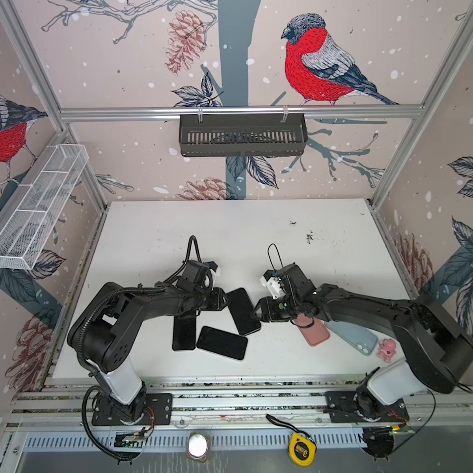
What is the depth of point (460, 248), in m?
0.80
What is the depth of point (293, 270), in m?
0.73
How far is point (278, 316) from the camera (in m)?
0.79
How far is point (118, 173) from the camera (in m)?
1.16
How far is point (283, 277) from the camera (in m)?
0.73
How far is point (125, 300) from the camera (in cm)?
53.4
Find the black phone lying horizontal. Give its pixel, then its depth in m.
(230, 345), 0.848 m
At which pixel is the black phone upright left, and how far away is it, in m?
(184, 328), 0.880 m
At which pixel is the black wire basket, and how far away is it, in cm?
(199, 135), 95.8 cm
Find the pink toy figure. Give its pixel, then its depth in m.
(386, 353), 0.813 m
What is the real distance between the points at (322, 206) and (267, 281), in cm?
54.9
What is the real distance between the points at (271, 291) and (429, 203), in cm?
60.3
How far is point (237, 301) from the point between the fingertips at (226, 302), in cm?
3.6
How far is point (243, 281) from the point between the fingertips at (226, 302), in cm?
9.8
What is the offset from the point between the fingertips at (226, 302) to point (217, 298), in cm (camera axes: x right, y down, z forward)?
-2.7, -3.7, -10.0
